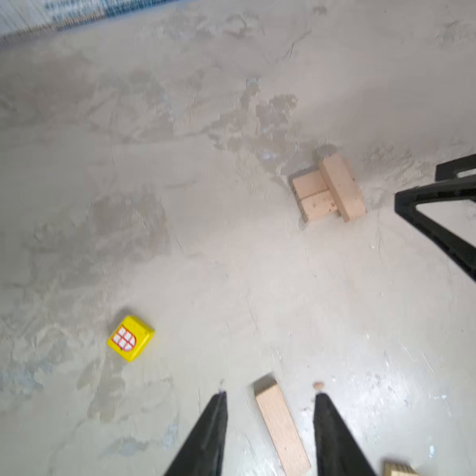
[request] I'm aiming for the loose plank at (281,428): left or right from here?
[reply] right
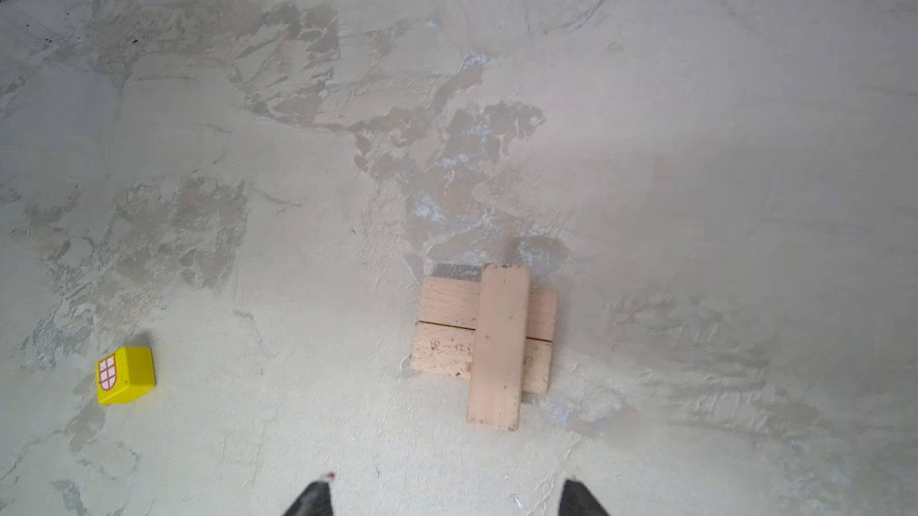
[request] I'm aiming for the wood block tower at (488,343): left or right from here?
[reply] right
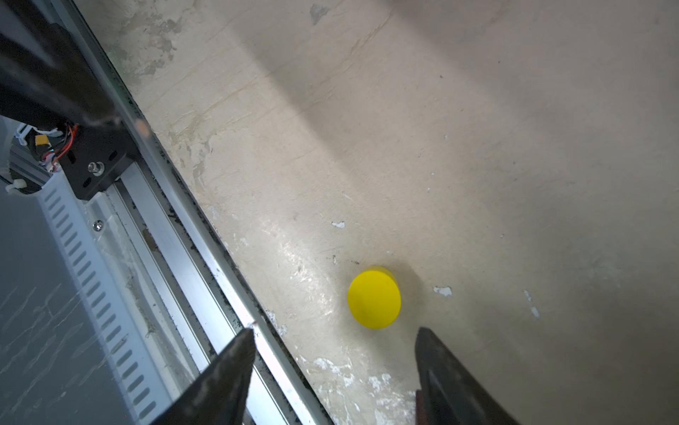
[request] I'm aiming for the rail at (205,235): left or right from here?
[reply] left
